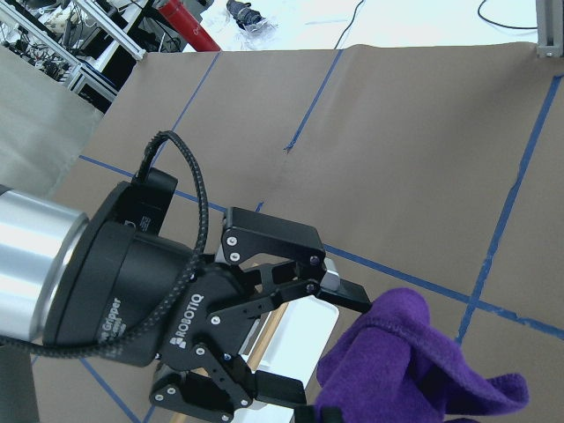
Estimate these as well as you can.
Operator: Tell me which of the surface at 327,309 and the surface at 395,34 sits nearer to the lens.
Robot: The surface at 327,309
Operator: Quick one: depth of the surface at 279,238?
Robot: 23.6 centimeters
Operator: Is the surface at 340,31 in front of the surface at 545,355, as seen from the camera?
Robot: Nope
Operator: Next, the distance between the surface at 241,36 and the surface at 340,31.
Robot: 36.7 centimeters
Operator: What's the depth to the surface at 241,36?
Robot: 125.5 centimeters
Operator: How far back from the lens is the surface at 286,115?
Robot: 84.5 centimeters
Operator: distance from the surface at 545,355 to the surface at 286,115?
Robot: 60.4 centimeters
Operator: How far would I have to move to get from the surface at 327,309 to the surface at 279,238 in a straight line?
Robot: 39.6 centimeters
